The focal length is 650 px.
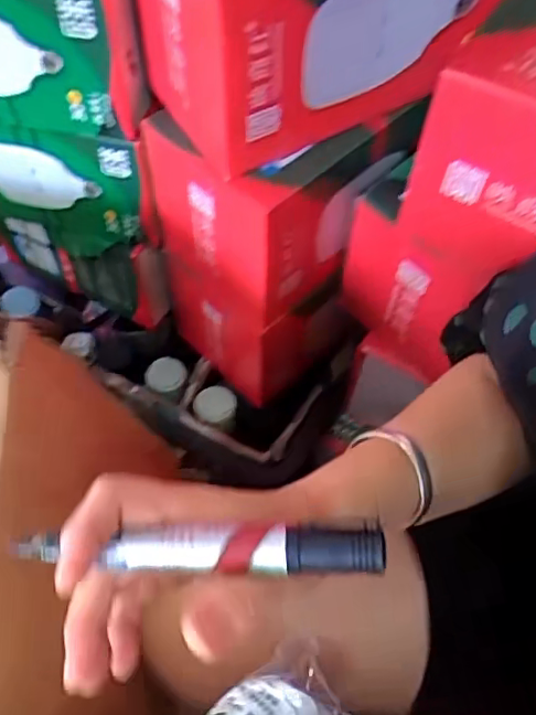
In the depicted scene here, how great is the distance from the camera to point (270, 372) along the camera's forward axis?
589 mm

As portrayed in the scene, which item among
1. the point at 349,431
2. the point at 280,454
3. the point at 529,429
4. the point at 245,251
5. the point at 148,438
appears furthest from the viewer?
the point at 349,431

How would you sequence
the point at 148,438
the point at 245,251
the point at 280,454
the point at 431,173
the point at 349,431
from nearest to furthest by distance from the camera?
the point at 431,173, the point at 245,251, the point at 148,438, the point at 280,454, the point at 349,431

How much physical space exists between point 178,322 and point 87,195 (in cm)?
16.7

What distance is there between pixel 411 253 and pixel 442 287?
0.03 meters

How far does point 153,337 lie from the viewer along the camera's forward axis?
679mm

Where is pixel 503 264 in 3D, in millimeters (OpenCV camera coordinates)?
(153, -60, 448)

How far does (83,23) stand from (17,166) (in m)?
0.15

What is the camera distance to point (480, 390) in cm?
40.0

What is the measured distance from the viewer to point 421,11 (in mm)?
431

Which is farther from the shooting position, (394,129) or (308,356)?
(308,356)

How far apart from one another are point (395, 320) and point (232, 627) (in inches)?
14.32

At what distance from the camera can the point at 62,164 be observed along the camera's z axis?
0.53m

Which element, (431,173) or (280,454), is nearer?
(431,173)

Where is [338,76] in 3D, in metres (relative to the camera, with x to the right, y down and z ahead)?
(0.042, -0.174, 0.429)

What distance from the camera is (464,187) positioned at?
417 mm

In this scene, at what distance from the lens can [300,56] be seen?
0.40 m

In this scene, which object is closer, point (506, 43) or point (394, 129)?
point (506, 43)

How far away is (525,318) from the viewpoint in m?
0.35

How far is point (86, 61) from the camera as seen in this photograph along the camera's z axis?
0.46 meters

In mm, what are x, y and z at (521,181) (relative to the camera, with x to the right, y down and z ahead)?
(144, -100, 398)

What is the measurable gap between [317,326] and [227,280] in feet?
0.37

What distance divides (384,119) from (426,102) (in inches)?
1.54
